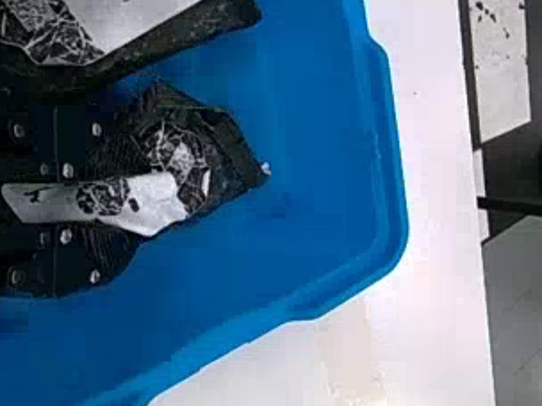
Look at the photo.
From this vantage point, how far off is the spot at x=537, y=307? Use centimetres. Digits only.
207.7
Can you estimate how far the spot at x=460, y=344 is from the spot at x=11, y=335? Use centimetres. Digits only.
38.5
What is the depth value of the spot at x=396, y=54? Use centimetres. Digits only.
29.6
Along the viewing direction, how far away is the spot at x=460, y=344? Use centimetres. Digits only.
38.8
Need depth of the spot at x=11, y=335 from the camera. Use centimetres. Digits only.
17.5
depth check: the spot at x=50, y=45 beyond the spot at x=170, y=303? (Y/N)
N
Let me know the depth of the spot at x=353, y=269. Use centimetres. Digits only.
20.8
